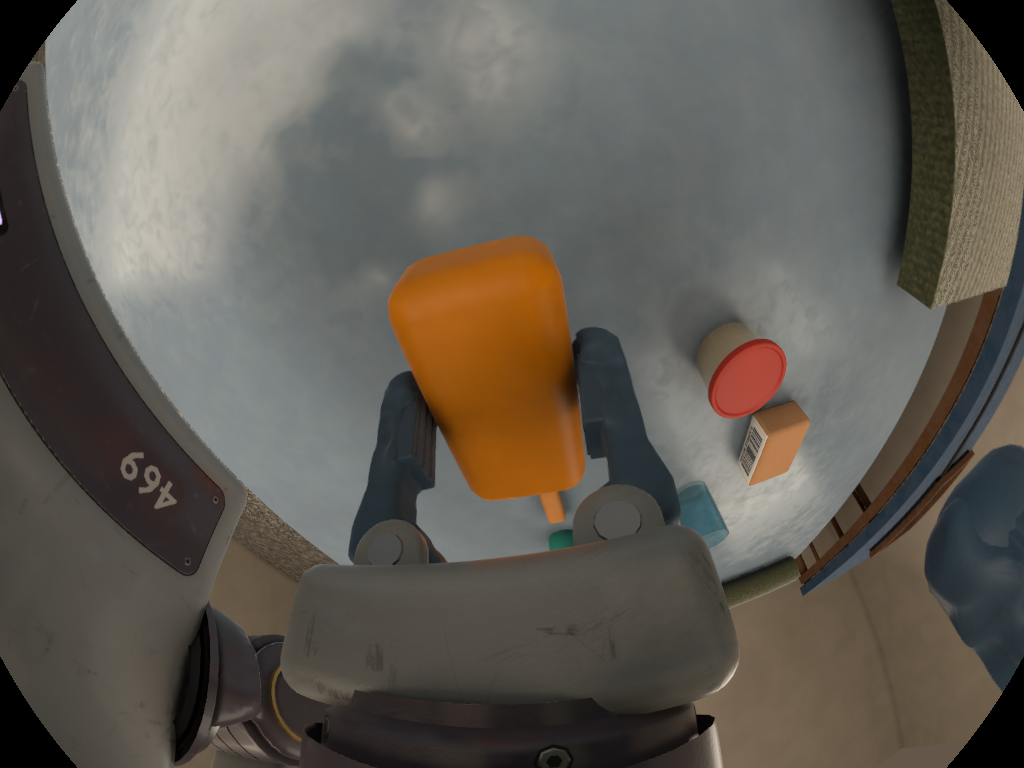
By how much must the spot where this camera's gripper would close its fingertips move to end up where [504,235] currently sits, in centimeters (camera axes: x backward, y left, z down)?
(-16.5, 0.3, -12.8)

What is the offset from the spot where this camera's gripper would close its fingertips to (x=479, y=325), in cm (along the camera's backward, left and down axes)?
(3.4, 0.5, -1.2)

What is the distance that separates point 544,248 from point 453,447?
72mm

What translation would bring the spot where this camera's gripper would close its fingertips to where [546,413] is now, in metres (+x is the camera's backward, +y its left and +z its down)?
(0.015, -0.014, 0.012)

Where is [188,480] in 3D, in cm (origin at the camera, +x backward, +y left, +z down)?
(-11.5, 15.9, 4.7)

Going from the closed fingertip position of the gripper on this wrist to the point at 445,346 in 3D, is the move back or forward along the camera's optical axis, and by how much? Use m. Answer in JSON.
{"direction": "back", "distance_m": 0.031}

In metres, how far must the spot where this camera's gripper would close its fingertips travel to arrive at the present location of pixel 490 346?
0.031

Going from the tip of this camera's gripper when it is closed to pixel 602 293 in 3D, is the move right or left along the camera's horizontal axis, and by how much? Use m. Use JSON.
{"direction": "right", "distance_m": 0.091}

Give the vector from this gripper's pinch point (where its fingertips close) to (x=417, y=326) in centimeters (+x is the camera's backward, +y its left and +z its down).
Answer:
(3.5, 2.1, -1.2)

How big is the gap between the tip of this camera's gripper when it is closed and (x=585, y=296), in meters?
0.231

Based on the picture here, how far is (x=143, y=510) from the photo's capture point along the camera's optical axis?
84 mm

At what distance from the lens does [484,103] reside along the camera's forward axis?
21.5cm

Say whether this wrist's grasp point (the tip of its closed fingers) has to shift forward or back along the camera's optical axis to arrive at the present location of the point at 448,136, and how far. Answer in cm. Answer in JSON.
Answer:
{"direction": "forward", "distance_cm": 10.8}

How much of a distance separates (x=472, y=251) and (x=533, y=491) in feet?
0.302

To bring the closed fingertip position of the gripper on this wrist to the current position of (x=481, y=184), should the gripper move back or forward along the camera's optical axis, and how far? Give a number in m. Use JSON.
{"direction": "forward", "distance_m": 0.136}

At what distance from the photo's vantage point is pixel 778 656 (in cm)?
178.1

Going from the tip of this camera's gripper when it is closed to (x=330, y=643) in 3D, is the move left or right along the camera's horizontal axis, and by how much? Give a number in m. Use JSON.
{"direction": "left", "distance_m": 0.025}

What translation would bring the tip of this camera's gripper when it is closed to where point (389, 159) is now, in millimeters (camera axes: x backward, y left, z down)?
(-116, 99, -186)

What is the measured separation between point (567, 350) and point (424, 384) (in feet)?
0.141

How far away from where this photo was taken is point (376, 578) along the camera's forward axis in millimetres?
48
